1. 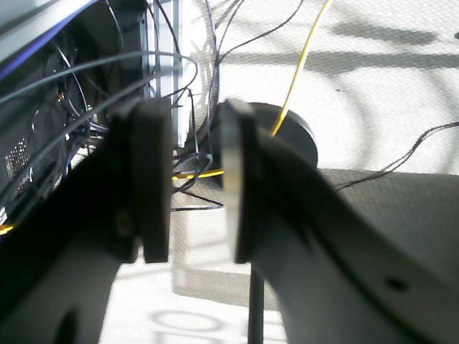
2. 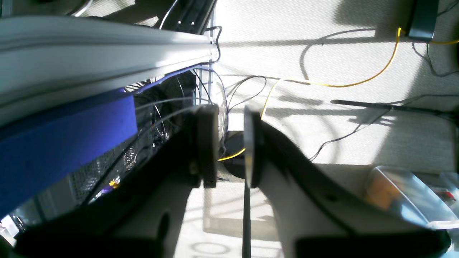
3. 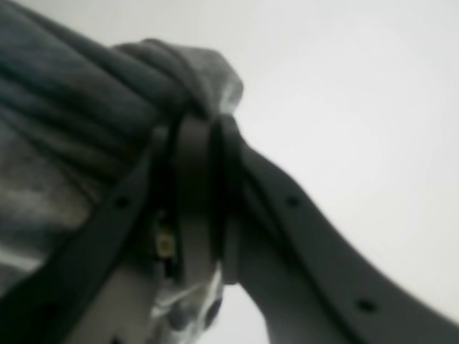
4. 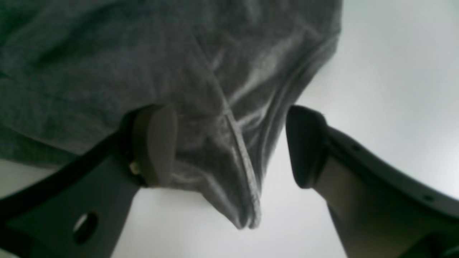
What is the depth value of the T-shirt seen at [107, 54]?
Close to 14.9 cm.

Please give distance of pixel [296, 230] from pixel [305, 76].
That's roughly 16.4 cm.

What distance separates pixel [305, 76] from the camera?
Pixel [305, 76] sits about 19.0 cm away.

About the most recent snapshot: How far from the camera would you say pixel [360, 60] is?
Its depth is about 19.5 cm.

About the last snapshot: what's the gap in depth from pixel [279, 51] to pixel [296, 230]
That's about 3.6 cm.

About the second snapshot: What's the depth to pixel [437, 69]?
Roughly 69.8 cm from the viewpoint.

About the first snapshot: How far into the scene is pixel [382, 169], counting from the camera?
Pixel [382, 169] sits about 86.7 cm away.

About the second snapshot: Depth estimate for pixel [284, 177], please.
Around 7.1 cm.

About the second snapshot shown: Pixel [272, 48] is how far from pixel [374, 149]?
It comes to 61.4 cm.

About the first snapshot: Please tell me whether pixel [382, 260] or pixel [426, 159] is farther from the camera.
It would be pixel [426, 159].

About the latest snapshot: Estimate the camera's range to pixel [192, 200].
19.8 cm or so.

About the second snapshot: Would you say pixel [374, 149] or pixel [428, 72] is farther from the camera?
That's pixel [374, 149].

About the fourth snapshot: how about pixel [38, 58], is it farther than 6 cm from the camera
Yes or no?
yes

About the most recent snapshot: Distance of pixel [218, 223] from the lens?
Looks like 20.5 cm.

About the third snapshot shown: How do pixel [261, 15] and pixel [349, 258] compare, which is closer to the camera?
Should be pixel [349, 258].

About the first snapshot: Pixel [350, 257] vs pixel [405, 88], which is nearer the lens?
Pixel [350, 257].

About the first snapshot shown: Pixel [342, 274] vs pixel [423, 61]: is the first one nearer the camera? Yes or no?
yes

